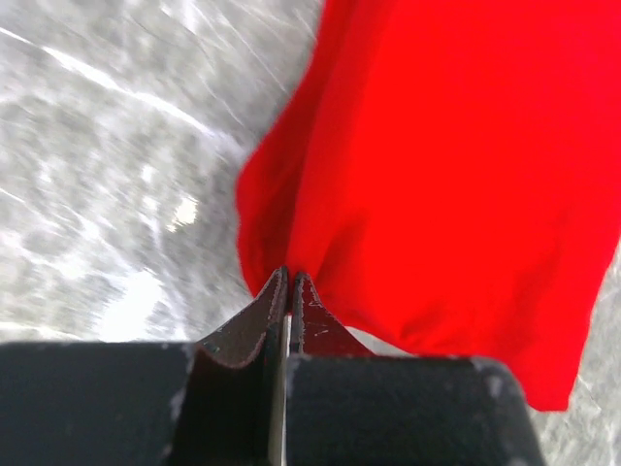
Is distance camera to the red t-shirt near <437, 174> smaller than 0.15 m?
Answer:
No.
Please estimate how far pixel <156, 98> lies from the red t-shirt near <437, 174>.
Answer:
They're about 0.151 m apart.
What distance separates pixel <198, 18> from the camera?
Answer:
That's 0.182 m.
Distance of pixel <486, 296> from the lens?
Answer:
Around 0.221 m.
What's the distance from my viewpoint to pixel <156, 98>?
Answer:
I'd say 0.182 m.
